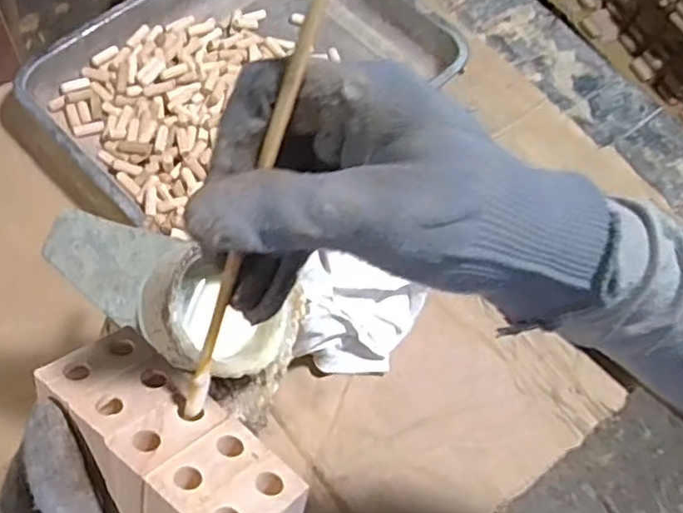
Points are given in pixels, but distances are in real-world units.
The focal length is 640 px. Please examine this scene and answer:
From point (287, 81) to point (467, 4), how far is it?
0.671 metres

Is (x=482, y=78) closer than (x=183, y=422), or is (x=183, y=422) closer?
(x=183, y=422)

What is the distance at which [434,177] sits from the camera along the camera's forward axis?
18.7 cm

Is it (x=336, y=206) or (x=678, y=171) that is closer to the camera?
(x=336, y=206)

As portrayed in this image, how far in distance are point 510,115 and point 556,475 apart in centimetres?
88.3

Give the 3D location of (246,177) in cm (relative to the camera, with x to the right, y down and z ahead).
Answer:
(-2.8, -2.3, 18.2)

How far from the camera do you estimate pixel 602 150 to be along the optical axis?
0.700 m

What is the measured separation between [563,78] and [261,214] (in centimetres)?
65.7

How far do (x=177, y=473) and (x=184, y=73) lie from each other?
51.0 cm

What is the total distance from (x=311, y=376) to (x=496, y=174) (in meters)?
0.393

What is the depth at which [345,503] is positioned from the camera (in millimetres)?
519

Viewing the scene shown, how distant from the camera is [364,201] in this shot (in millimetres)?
185

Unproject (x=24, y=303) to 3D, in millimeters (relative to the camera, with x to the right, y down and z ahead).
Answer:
(-279, 40, 542)

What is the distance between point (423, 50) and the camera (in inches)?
27.68

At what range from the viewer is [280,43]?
684 millimetres

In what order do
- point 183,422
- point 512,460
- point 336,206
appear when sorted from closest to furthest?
point 336,206, point 183,422, point 512,460

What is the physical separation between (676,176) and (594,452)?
80.9 cm

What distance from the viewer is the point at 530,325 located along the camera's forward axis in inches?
9.21

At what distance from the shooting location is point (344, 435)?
54.4 cm

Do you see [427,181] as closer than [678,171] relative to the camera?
Yes

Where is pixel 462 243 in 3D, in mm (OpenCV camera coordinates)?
(34, -4, 192)

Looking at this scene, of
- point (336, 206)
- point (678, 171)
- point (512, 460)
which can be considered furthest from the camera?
point (678, 171)

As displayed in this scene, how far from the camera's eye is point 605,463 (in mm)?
1344
